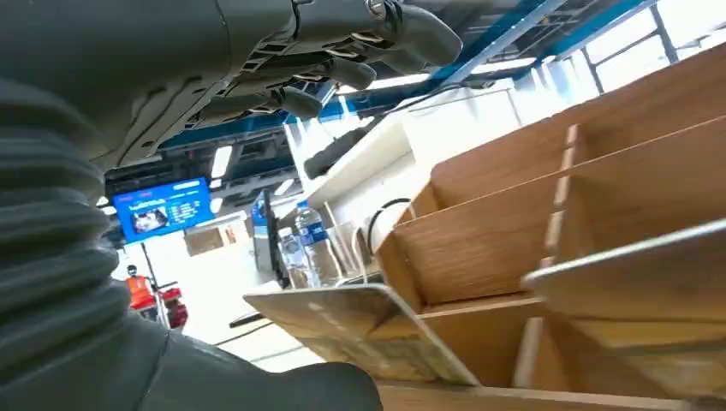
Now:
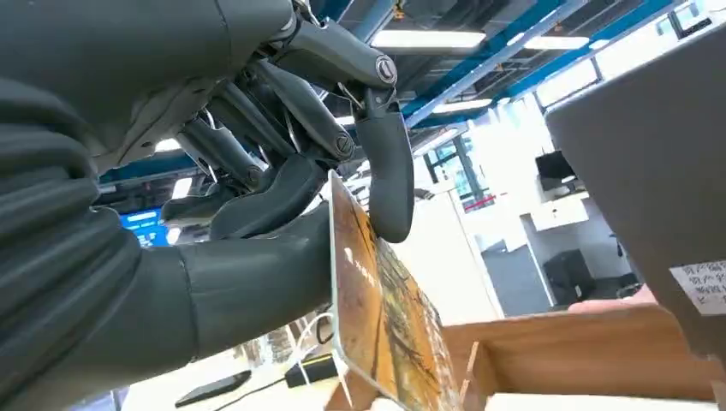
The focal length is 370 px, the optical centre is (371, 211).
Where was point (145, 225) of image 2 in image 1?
[189, 193]
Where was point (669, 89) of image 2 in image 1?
out of view
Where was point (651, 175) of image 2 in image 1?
out of view
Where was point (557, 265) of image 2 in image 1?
hidden
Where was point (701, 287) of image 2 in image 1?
out of view
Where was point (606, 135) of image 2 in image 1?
out of view
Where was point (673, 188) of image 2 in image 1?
out of view
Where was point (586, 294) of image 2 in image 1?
hidden
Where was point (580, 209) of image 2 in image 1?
hidden
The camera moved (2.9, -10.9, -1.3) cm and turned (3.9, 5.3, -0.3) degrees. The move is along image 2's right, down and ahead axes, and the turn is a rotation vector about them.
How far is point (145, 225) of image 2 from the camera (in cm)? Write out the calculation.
In image 1: (189, 193)
Lens distortion: small
With the camera's turn undone = (189, 193) rotated by (-3.9, -5.3, 0.3) degrees = (145, 217)
Shift in y = 217 - 225 = -8 px, too small to triangulate
Depth by eye ~ 484.9 cm
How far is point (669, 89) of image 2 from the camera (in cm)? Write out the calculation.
In image 1: out of view, so can't triangulate
Depth by eye ~ 13.9 cm
